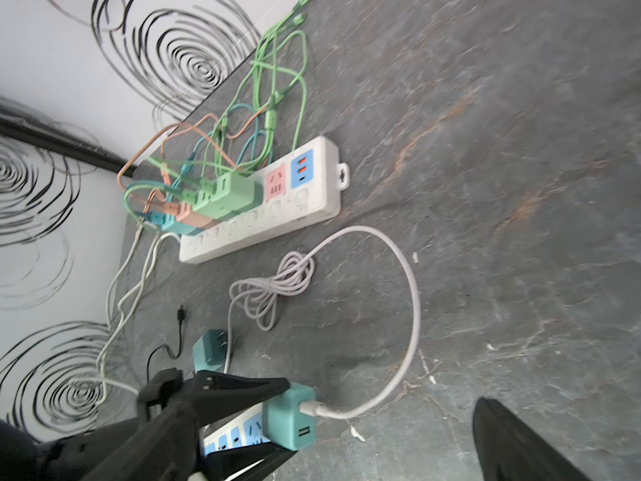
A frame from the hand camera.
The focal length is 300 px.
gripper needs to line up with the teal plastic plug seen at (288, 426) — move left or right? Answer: left
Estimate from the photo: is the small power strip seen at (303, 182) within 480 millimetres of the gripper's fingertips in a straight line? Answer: yes
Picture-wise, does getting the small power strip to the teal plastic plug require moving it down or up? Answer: down
